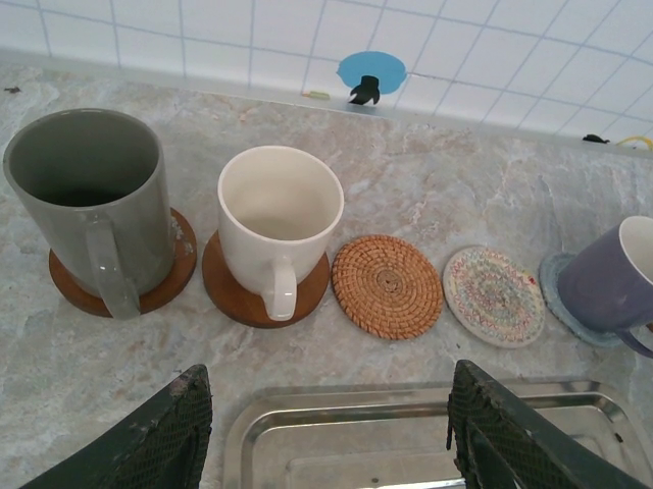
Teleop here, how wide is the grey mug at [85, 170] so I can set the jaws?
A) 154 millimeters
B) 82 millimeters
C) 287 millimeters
B
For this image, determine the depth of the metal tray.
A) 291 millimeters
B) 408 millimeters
A
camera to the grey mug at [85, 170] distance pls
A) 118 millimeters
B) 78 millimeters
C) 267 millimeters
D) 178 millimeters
C
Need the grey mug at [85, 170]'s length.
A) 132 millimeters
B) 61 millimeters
A
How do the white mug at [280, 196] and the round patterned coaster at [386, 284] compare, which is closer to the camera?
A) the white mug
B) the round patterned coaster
A
